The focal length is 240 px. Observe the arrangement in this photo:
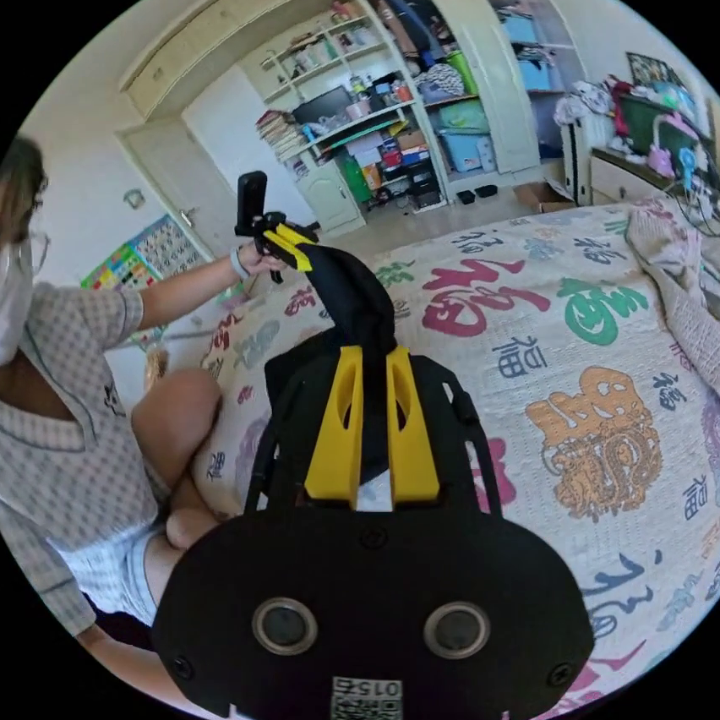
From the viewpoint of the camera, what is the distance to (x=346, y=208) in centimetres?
210.4

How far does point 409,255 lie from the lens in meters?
0.632

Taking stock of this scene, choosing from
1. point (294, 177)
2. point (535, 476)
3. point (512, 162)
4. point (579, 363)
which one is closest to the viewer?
point (535, 476)

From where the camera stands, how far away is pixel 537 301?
35.3 centimetres

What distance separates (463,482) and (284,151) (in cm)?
257.7

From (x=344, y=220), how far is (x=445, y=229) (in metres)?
1.125

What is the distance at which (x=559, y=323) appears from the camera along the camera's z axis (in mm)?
317

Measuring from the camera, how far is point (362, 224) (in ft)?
7.390

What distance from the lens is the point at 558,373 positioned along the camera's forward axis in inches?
11.07

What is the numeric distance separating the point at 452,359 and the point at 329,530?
371mm

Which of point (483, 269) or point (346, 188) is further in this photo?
point (346, 188)

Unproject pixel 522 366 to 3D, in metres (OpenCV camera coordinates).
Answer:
(0.254, 0.011, 0.316)

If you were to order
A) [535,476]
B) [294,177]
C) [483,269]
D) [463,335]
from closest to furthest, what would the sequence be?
[535,476], [463,335], [483,269], [294,177]

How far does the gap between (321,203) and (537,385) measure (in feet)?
8.142

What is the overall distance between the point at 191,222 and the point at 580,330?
3000 mm

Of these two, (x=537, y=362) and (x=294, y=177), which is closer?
(x=537, y=362)

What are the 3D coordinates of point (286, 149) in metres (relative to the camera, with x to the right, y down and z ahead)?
(-0.712, -1.899, 1.587)

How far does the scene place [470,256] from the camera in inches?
20.30

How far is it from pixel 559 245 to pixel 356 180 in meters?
2.317

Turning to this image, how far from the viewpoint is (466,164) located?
1.691 m

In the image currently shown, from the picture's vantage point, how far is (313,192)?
196.0 centimetres

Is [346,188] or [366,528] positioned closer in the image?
[366,528]

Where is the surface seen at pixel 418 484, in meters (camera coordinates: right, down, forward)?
(0.016, 0.036, 0.061)
